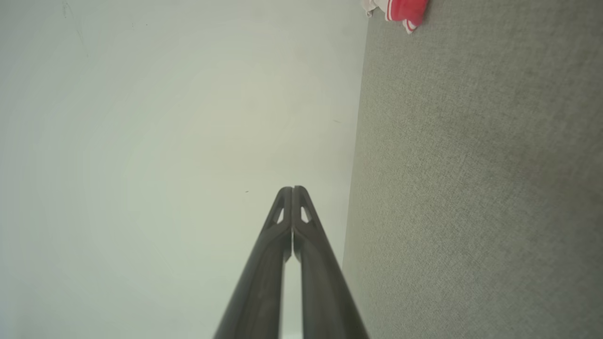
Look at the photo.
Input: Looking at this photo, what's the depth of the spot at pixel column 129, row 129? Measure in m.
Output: Approximately 0.489 m.
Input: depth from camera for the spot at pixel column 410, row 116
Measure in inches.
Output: Approximately 8.7 in.
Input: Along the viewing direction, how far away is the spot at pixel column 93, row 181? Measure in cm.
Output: Approximately 51.8 cm.
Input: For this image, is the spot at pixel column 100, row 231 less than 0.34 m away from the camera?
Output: No.
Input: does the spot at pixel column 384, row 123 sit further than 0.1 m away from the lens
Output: Yes.
